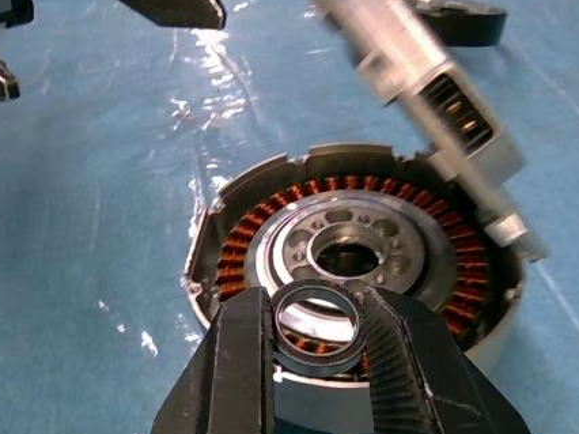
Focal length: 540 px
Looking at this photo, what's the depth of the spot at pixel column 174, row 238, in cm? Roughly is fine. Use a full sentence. The spot at pixel column 174, row 238 is at a depth of 22 cm.
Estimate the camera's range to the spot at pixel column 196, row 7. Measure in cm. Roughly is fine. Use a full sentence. The spot at pixel column 196, row 7 is at a depth of 18 cm.
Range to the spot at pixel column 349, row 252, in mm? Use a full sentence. The spot at pixel column 349, row 252 has a depth from the camera of 165 mm.
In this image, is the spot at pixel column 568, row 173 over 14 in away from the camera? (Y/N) N
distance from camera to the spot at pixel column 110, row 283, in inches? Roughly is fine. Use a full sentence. From the lens, the spot at pixel column 110, row 283 is about 8 in away.
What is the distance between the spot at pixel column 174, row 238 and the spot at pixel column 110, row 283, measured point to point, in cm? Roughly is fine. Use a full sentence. Measured in 3D, the distance from the spot at pixel column 174, row 238 to the spot at pixel column 110, row 283 is 3 cm.
